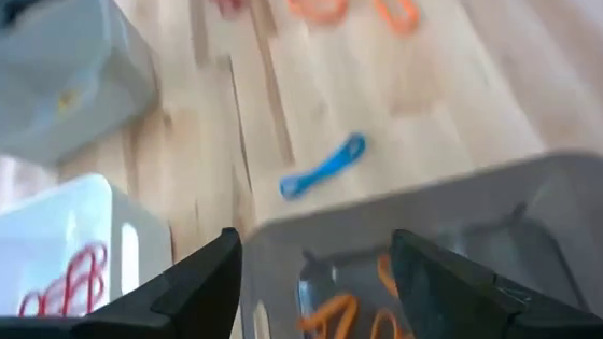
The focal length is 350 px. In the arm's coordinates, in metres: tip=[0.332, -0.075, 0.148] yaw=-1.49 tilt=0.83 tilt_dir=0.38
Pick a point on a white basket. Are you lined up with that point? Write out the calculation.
White basket: at (6, 253)
Where the gripper would land if lowered straight down: (370, 297)
Offset right in the image ≈ -0.333 m
Offset up in the image ≈ 0.051 m
Image right, in the arm's axes = (cos(yaw), sin(yaw)) = (cos(-1.49), sin(-1.49)) = (0.081, -0.997)
Image up, in the arm's axes = (-sin(yaw), cos(yaw)) = (0.997, 0.081)
Move = offset right · image right + offset up · image up = -0.333 · (0.081, -0.997) + 0.051 · (0.997, 0.081) = (0.024, 0.336) m
Goal = tip + move = (0.332, -0.075) + (0.024, 0.336) = (0.356, 0.261) m
Length of the move = √(0.024² + 0.336²) = 0.337 m
Lined up (within 0.02 m)? 0.337 ≥ 0.02, so no
